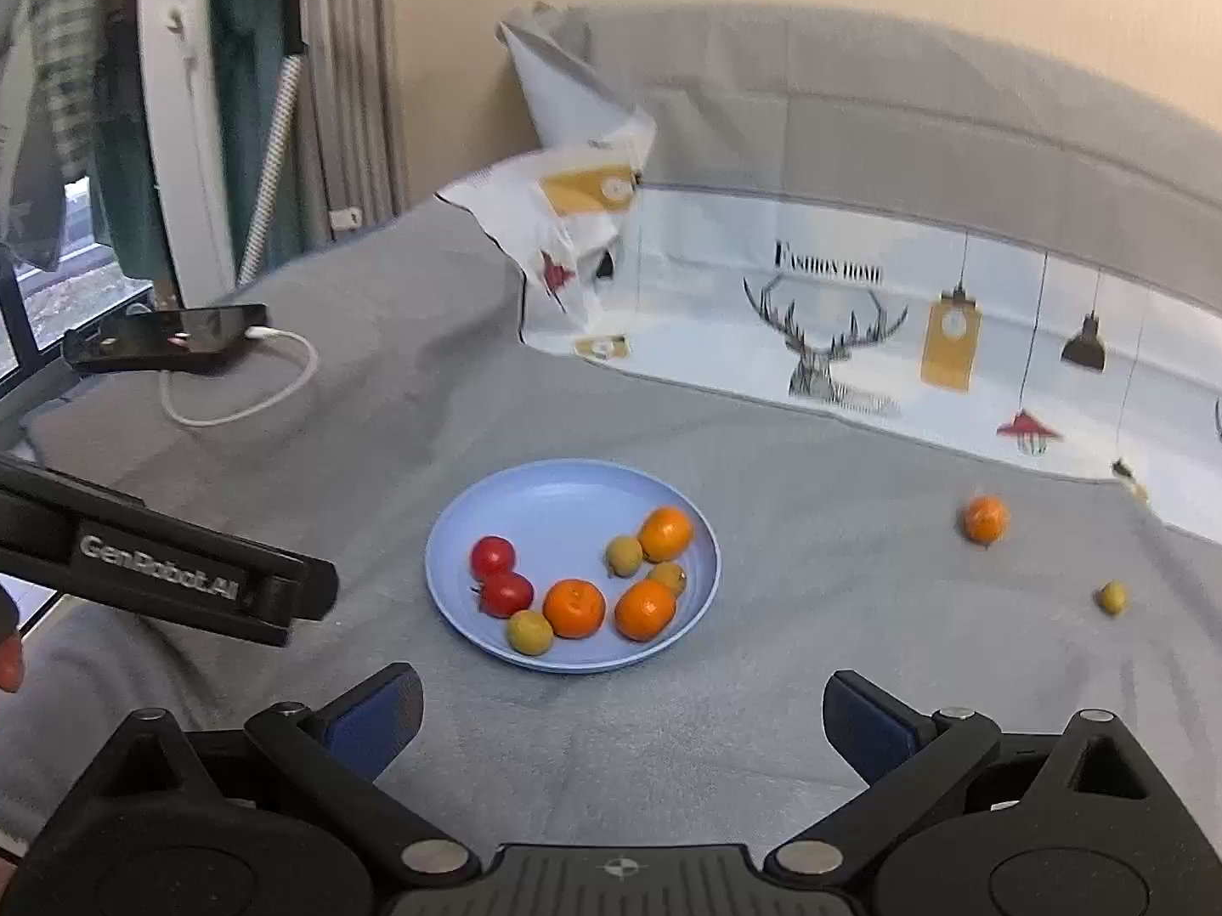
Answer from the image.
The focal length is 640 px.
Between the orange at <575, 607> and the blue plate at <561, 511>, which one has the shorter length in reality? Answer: The orange
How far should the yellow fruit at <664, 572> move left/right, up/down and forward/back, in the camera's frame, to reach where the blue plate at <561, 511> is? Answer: 7.4 centimetres left, 4.1 centimetres up, 5.8 centimetres forward
